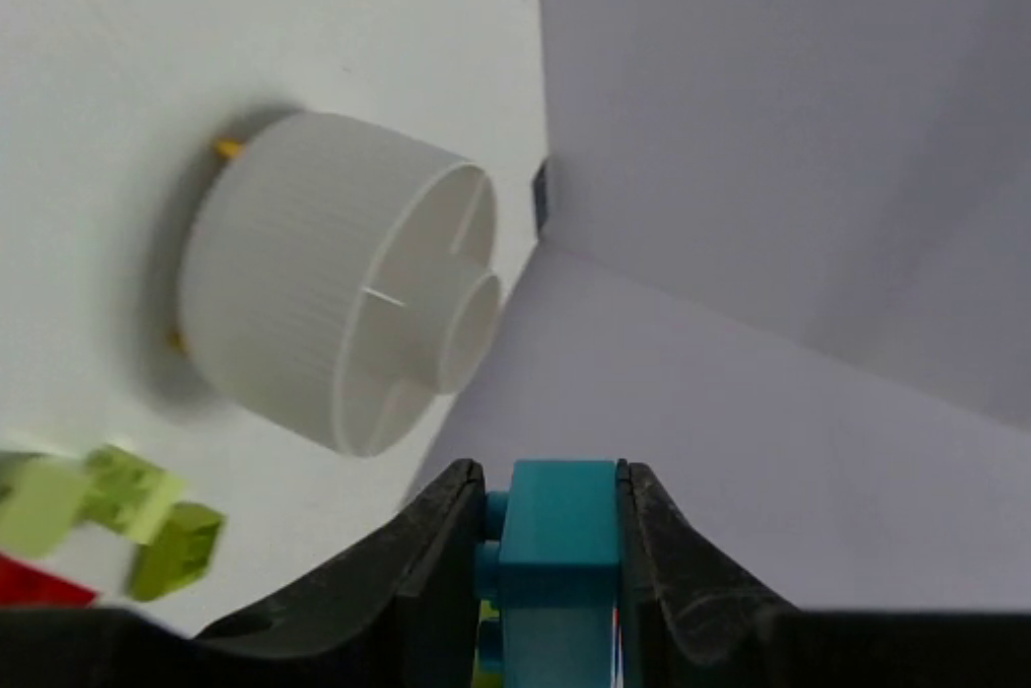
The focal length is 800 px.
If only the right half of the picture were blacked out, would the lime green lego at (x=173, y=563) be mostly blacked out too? No.
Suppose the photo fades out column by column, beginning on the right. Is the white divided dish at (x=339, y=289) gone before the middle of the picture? No.
